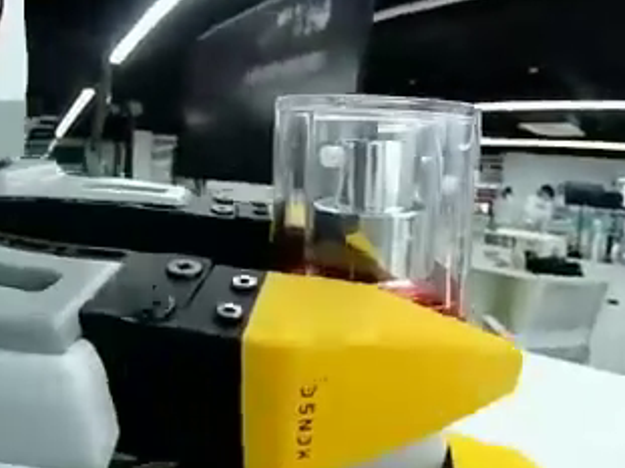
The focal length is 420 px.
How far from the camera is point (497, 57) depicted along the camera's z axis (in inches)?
154.49

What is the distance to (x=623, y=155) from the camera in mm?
4702

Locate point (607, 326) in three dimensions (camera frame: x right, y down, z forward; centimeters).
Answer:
(159.9, 51.3, 187.7)

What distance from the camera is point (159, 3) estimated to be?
2.886m

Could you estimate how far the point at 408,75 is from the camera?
4817mm

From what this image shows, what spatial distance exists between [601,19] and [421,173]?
3992mm

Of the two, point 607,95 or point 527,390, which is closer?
point 527,390

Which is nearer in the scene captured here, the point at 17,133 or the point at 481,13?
the point at 17,133

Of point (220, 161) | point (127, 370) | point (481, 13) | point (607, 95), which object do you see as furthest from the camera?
point (607, 95)

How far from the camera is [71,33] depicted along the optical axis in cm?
356.5

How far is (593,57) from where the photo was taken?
3.340 m

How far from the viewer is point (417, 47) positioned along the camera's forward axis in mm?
4069

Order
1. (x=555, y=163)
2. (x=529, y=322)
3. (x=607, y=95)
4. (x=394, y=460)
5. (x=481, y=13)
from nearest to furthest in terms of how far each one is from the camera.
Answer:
1. (x=394, y=460)
2. (x=529, y=322)
3. (x=481, y=13)
4. (x=607, y=95)
5. (x=555, y=163)

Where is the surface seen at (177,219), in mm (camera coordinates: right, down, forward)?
(-36, -4, 109)

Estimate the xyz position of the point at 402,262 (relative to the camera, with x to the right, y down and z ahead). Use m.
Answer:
(0.015, 0.005, 0.068)

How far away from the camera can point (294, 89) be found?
65.8 centimetres

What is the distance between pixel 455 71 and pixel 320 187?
16.565ft

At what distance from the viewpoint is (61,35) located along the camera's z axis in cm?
357.1

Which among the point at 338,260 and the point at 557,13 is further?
the point at 557,13

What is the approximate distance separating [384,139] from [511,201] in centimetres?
602.9

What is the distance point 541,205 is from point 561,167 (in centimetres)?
64.1

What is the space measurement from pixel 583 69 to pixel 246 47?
4396mm

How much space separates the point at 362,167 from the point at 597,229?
5.753 m
